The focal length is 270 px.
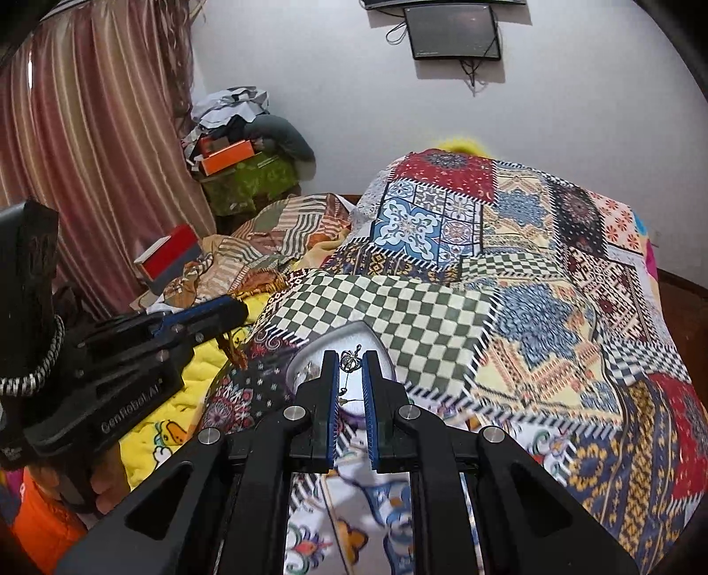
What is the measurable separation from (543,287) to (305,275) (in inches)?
12.77

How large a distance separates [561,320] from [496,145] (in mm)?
1154

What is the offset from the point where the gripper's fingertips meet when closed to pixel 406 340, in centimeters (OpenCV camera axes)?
(6.0, 1.1, 13.8)

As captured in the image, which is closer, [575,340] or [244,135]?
[575,340]

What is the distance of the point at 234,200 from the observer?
4.638ft

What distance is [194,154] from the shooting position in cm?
133.7

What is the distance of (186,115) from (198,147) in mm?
459

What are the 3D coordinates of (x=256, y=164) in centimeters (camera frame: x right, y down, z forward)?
(-48.1, -69.6, 132.2)

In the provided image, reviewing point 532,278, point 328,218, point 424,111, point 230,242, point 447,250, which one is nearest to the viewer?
point 532,278

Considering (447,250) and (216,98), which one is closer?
(447,250)

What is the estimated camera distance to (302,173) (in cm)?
165.2

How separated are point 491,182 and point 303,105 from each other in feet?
4.115

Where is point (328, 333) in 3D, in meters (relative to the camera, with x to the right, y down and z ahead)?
(-0.017, 0.040, 0.267)

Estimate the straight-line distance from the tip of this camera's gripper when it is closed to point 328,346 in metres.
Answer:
0.142

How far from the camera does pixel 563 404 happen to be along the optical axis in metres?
0.165

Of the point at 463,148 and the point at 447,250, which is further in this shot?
the point at 463,148

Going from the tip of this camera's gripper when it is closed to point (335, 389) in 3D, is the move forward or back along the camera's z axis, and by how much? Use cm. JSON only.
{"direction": "back", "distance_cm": 3.7}

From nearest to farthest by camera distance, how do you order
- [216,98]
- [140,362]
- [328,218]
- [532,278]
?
[140,362] → [532,278] → [328,218] → [216,98]

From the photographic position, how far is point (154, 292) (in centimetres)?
97.6

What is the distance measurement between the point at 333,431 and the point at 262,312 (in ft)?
1.192

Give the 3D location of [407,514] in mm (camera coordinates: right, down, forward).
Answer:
(47, 168, 153)

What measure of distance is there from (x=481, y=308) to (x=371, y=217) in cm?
33.2

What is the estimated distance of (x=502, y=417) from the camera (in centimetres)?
17.9

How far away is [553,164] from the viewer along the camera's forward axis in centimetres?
90.7

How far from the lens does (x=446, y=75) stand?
88.6 centimetres

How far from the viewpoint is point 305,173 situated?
5.394ft

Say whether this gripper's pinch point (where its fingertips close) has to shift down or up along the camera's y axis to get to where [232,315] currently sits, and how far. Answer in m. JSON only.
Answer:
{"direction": "up", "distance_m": 0.023}
